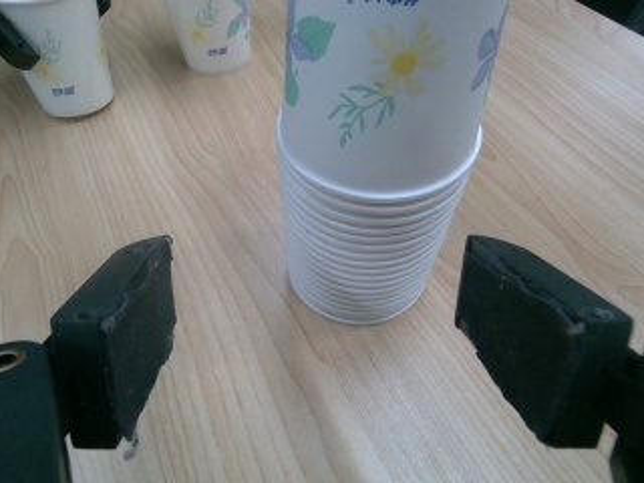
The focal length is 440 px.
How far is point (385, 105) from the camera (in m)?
0.115
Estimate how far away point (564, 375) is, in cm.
6.8
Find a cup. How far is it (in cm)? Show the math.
Pixel: (212, 25)
Edge pixels: (178, 37), (248, 37)
Span in the image = 248 - 178 = 70 px
True span ≈ 5.2 cm
Distance from the camera = focal length × true span / span in the image = 440 × 5.2 / 70 = 32.7 cm
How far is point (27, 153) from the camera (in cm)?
30.3
